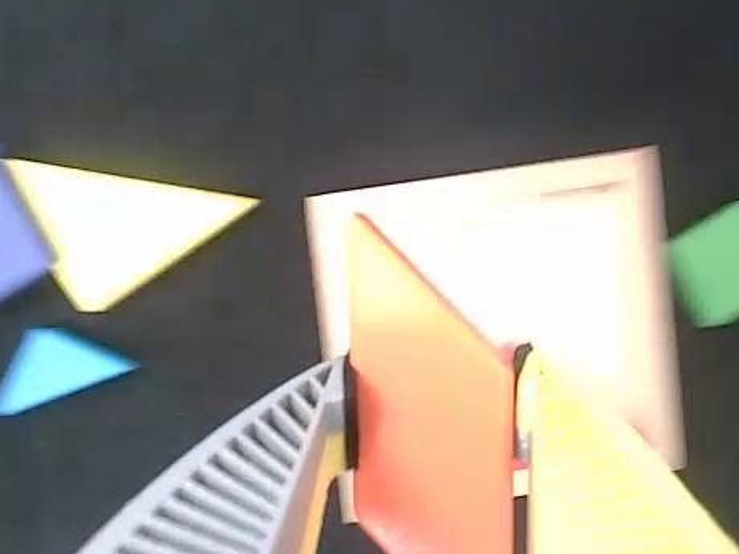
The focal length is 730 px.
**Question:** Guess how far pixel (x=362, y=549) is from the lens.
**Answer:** Somewhere near 28.1 centimeters.

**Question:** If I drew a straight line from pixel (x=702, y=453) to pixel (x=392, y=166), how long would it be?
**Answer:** My estimate is 16.5 centimeters.

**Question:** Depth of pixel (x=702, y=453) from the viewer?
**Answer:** The camera is 28.4 centimeters from pixel (x=702, y=453).

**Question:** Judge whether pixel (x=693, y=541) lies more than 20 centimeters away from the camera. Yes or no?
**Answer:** no

